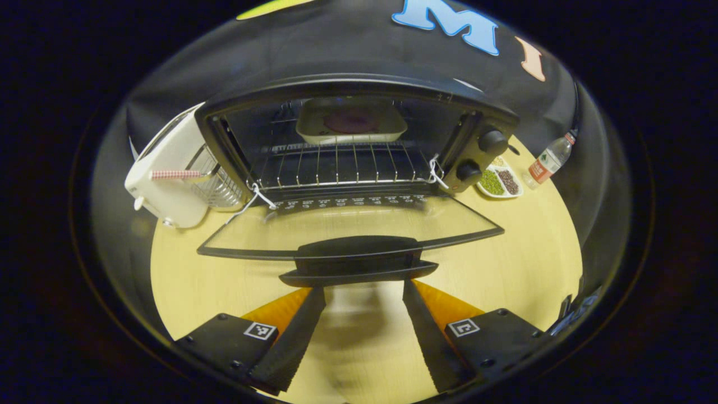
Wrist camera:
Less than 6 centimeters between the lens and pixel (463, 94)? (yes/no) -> No.
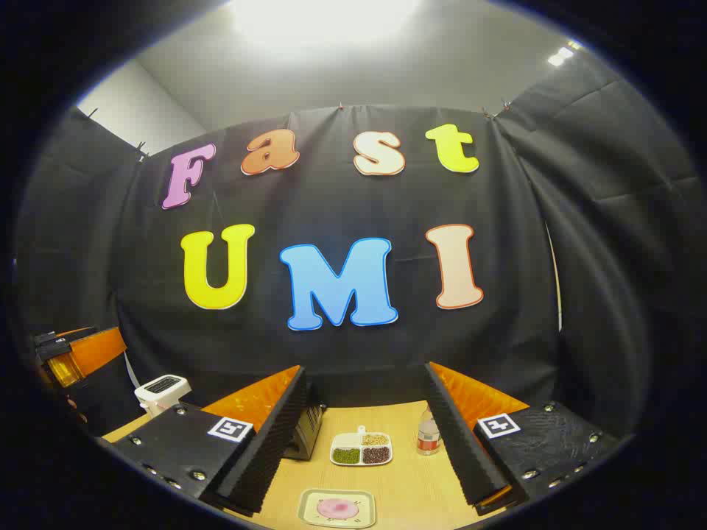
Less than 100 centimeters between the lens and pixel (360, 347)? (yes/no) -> Yes.
